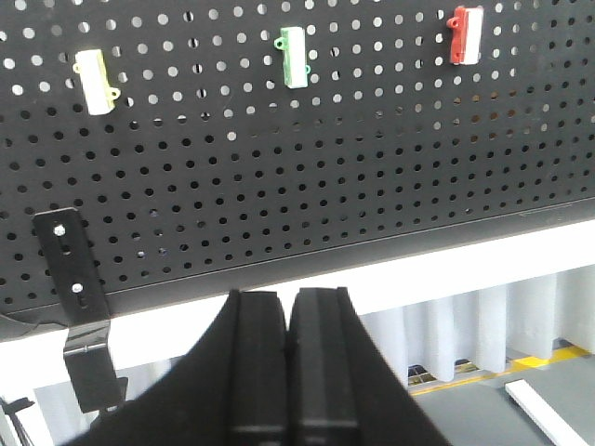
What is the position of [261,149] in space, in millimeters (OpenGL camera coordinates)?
(-19, 40, -336)

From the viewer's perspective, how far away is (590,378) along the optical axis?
1.35 meters

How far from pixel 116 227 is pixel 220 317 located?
0.853ft

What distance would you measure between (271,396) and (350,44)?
29.1 centimetres

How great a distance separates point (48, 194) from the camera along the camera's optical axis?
1.035 feet

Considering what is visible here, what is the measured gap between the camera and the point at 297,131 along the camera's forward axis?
33.7 cm

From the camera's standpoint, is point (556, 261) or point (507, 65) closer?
point (507, 65)

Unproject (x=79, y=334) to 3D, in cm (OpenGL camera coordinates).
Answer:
(-15.2, -9.6, -33.9)

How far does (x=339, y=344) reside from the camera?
0.09 m

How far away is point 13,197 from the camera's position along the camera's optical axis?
1.021 feet

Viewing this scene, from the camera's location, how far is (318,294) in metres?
0.11

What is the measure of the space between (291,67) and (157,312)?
8.40 inches

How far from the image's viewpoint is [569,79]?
37.1cm

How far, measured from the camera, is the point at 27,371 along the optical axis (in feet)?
1.09

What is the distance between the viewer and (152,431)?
0.203 feet

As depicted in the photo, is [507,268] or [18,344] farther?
[507,268]

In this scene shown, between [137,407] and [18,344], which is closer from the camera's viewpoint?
[137,407]

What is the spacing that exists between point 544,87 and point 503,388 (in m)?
1.24

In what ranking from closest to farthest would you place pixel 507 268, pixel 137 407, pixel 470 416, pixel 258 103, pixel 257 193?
pixel 137 407
pixel 258 103
pixel 257 193
pixel 507 268
pixel 470 416

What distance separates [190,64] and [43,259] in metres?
0.17

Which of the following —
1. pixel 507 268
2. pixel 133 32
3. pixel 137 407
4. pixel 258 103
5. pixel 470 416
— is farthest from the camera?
pixel 470 416

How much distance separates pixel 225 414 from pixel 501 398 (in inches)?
58.68

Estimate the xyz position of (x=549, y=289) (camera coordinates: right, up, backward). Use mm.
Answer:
(762, -250, -1344)
